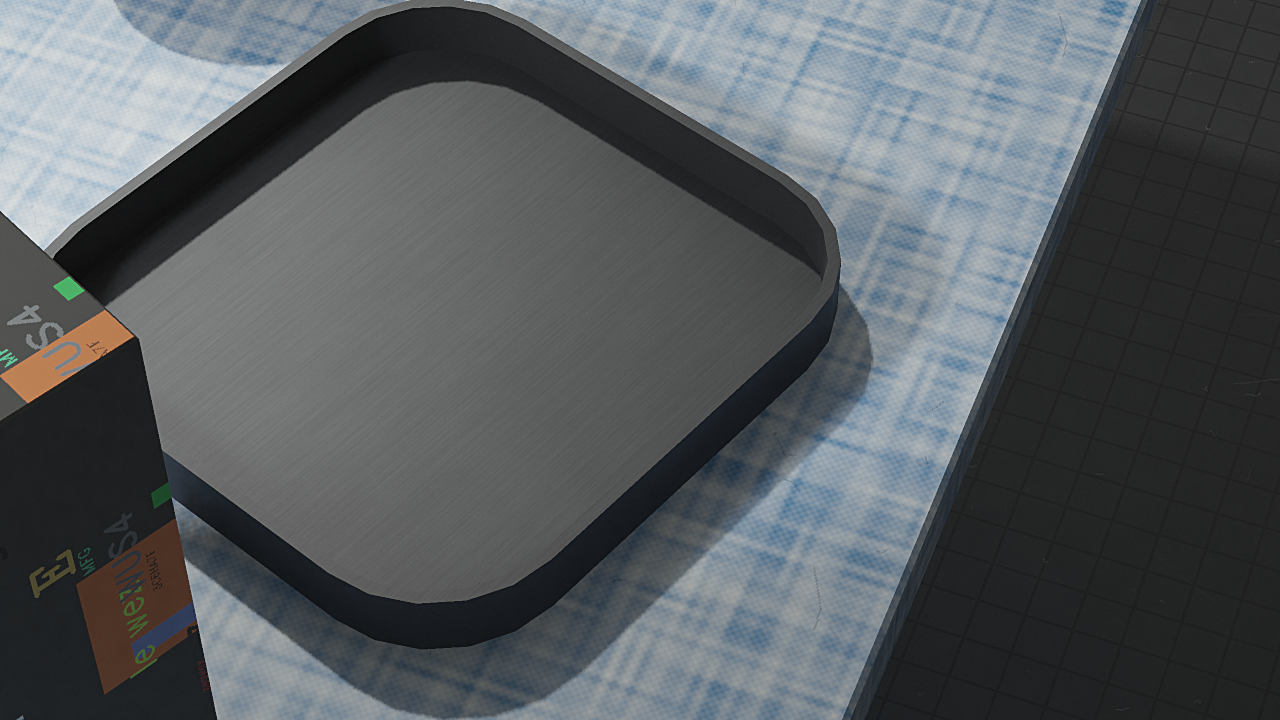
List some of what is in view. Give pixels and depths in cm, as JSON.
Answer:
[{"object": "tray", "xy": [452, 314], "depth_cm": 92.7}]

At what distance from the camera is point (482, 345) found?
0.918 metres

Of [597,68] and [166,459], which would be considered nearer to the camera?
[166,459]

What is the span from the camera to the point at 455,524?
869mm

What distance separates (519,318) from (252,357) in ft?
0.293

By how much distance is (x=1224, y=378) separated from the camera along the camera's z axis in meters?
1.707

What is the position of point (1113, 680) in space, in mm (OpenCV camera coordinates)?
(267, 181, 1561)

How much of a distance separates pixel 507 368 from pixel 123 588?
0.228 meters

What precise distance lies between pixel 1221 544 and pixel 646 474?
2.760ft

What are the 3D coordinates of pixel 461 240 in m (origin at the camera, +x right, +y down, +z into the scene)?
(-0.061, -0.041, 0.949)

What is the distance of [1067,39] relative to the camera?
102.0 centimetres

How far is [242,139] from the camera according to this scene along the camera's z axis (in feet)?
3.182

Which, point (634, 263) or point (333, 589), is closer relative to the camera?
point (333, 589)

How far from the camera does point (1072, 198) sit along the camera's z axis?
989mm

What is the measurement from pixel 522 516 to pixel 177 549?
176mm

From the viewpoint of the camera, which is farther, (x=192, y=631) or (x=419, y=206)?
(x=419, y=206)

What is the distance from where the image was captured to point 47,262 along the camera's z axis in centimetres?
67.0

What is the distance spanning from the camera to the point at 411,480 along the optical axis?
2.890 ft
